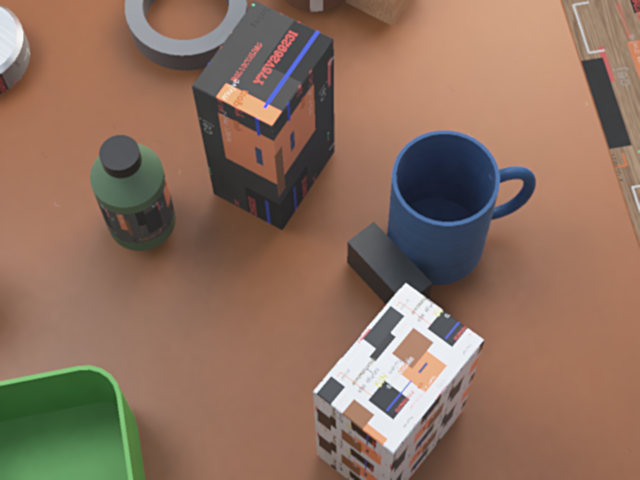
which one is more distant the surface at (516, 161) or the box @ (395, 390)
surface at (516, 161)

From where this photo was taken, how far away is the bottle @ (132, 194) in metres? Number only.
0.932

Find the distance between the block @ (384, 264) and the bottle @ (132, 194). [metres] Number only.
0.200

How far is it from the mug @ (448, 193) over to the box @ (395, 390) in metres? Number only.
0.261

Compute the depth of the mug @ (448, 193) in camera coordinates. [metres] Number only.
1.010

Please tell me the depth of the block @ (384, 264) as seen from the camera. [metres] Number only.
0.957

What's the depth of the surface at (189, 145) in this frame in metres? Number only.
1.050

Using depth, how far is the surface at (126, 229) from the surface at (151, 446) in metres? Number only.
0.170

